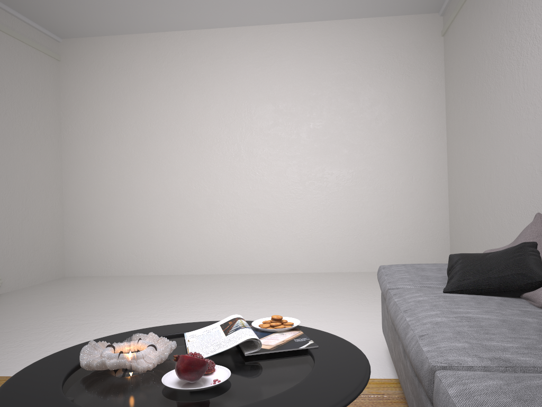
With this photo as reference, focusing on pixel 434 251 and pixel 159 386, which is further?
pixel 434 251

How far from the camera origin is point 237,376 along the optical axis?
3.89 ft

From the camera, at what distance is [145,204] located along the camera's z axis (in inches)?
246

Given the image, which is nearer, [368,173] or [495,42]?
[495,42]

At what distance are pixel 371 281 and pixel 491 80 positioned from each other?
2382 millimetres

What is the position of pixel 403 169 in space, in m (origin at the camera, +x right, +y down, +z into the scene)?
(1.43, -0.43, 5.90)

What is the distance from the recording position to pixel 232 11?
5637 mm

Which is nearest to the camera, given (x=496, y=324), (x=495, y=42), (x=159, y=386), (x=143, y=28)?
(x=159, y=386)

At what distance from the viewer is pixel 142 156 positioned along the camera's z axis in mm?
6240

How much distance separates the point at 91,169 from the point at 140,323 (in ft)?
11.1

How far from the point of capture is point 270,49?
607 cm

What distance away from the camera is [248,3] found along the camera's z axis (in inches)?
213

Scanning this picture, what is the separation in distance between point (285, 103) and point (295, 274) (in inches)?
86.2

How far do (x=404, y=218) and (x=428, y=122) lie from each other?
123cm

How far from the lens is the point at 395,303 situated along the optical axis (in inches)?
80.7

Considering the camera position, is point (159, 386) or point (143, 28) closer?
point (159, 386)

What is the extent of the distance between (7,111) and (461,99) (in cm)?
508

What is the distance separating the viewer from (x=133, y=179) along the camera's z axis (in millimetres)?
6254

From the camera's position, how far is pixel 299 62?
603cm

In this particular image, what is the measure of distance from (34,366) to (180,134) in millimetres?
5149

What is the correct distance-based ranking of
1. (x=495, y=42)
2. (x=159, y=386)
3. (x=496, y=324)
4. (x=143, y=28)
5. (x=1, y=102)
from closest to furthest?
(x=159, y=386) → (x=496, y=324) → (x=495, y=42) → (x=1, y=102) → (x=143, y=28)

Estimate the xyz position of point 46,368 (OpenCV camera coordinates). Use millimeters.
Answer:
(-657, 442, 1266)

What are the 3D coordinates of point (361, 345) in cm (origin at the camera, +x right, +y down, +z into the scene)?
(44, 87, 287)
